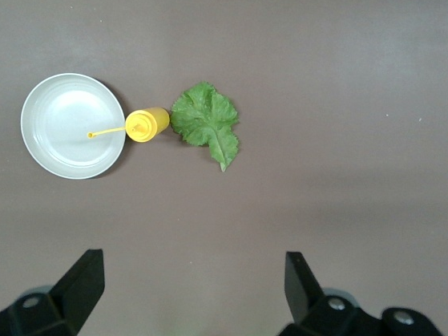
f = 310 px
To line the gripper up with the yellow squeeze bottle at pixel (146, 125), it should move 8.9 cm to the left and 5.5 cm up.
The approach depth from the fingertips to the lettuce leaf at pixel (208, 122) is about 43.0 cm.
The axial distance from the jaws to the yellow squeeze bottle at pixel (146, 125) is 29.2 cm.
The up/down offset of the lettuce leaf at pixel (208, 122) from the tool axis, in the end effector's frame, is 5.4 cm up.
